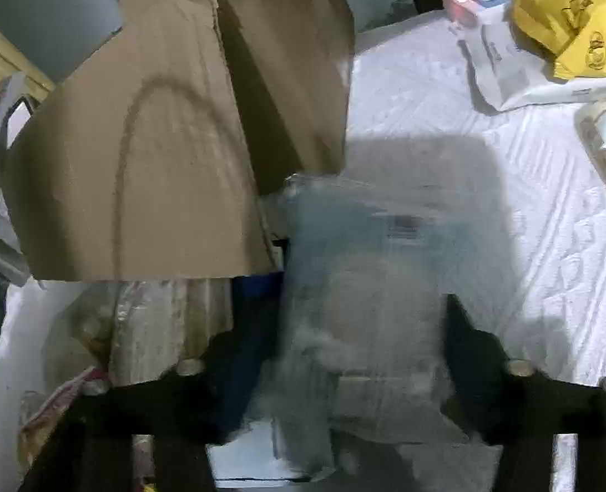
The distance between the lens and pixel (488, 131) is 15.0 centimetres.
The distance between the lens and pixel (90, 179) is 14.4 centimetres.
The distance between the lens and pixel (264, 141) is 14.8 centimetres.
